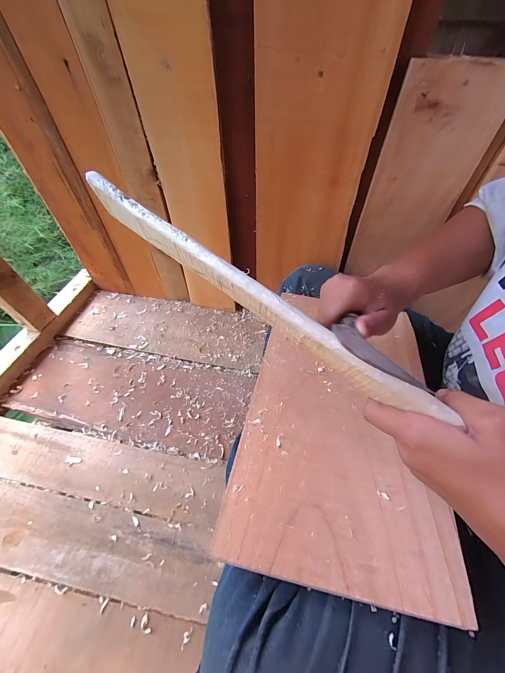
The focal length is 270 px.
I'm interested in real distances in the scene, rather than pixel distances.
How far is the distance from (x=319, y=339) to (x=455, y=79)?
1.172ft

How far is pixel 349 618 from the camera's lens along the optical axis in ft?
0.791

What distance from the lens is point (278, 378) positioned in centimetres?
34.6

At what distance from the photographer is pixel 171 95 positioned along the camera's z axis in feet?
1.129

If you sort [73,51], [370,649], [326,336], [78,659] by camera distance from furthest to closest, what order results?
[78,659], [73,51], [370,649], [326,336]

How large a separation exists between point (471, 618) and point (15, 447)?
0.656m

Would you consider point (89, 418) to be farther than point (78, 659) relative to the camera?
Yes

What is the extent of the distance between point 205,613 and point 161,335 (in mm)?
471

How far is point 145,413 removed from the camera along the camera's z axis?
0.565 meters

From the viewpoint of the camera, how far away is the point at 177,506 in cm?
48.0

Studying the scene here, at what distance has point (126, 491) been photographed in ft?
1.621

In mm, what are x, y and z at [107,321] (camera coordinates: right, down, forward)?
(-341, -46, 686)

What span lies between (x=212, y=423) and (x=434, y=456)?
42.2cm

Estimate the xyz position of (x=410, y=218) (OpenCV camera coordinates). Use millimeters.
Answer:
(258, -196, 407)

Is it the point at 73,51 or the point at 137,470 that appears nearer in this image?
the point at 73,51

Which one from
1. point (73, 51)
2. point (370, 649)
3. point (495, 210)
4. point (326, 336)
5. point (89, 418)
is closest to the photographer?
point (326, 336)

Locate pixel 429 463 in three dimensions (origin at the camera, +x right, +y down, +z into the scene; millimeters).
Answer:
(120, 83, 187)

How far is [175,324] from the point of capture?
0.677 m

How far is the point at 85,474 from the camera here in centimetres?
50.8

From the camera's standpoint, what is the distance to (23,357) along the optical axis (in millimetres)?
603

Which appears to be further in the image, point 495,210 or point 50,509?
point 50,509

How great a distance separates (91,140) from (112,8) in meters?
0.175

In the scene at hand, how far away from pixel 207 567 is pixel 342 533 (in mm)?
281
